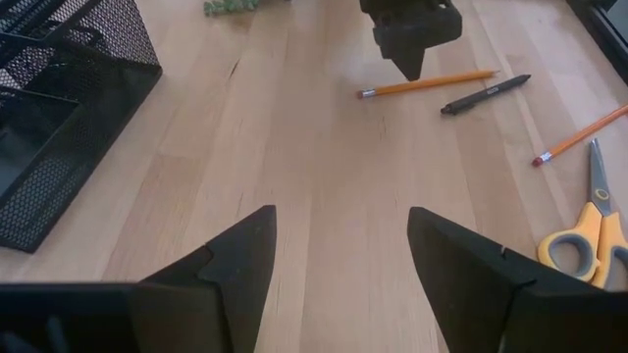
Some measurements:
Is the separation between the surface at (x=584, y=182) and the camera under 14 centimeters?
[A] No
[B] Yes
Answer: [A]
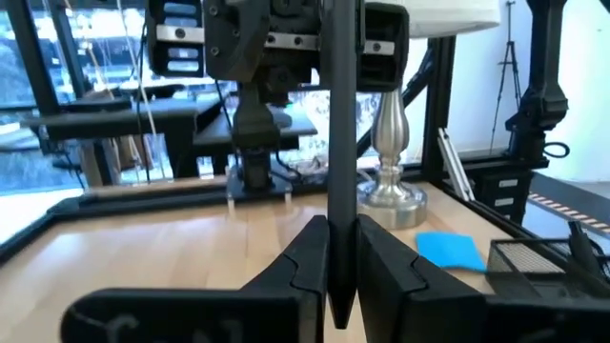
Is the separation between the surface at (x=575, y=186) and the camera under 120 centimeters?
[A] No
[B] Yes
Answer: [A]
